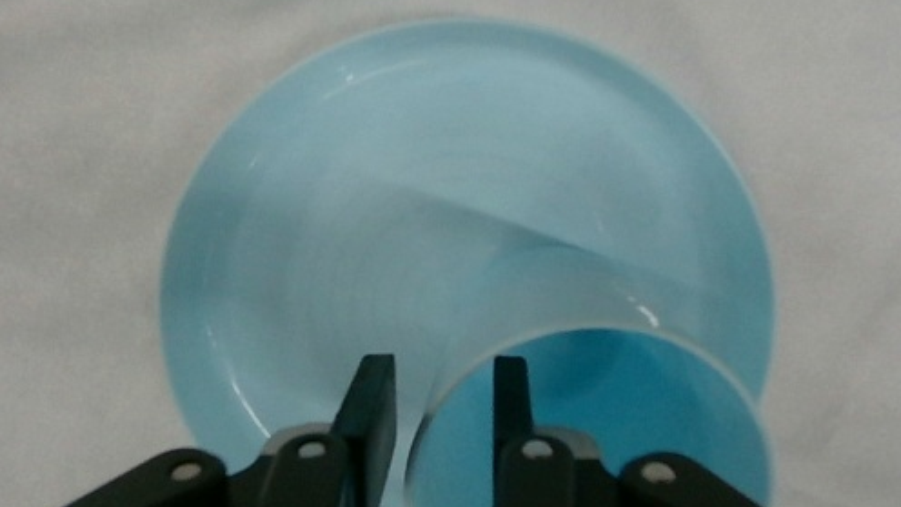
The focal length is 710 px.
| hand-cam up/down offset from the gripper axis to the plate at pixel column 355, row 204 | Up 0.044 meters |
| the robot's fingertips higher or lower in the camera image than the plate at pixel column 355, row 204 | Lower |
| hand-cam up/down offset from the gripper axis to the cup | Down 0.018 meters |
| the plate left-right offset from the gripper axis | Left 0.030 meters |
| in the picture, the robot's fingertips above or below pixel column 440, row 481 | Above |
